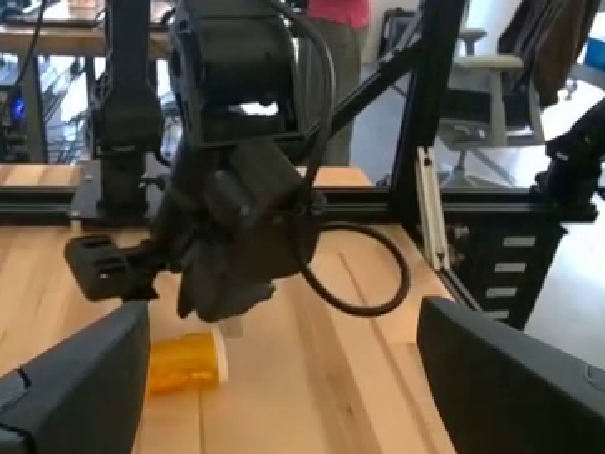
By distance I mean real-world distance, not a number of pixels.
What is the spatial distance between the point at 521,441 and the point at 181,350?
0.378 metres

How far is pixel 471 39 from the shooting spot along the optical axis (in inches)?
101.88

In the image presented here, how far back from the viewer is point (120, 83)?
0.566m

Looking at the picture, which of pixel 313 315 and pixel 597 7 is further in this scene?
pixel 597 7

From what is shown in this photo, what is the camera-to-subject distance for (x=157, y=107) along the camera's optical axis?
595mm

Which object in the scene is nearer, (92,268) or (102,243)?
(92,268)

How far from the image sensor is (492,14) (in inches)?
131.73

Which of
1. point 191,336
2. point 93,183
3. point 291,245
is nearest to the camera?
point 291,245

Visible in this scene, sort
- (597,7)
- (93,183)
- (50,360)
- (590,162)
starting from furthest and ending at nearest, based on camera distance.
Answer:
(597,7)
(590,162)
(93,183)
(50,360)

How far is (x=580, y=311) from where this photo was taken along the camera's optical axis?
2107mm

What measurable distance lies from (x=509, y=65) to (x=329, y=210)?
5.774 feet

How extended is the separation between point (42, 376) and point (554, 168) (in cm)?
81.5

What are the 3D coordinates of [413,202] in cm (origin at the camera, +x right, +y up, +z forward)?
(13.7, 3.2, 70.8)

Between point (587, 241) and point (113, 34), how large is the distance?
8.398ft

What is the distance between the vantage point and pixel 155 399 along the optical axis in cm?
41.5

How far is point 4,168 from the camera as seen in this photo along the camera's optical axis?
0.753m

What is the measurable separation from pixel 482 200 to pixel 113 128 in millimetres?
504

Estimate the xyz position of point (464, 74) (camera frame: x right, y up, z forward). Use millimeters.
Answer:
(634, 608, 2236)

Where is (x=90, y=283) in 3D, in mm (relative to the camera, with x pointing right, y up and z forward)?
(-151, -40, 367)

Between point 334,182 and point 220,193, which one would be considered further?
point 334,182

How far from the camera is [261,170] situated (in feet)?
1.093

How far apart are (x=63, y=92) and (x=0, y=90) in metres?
0.304

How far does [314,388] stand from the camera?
1.480ft
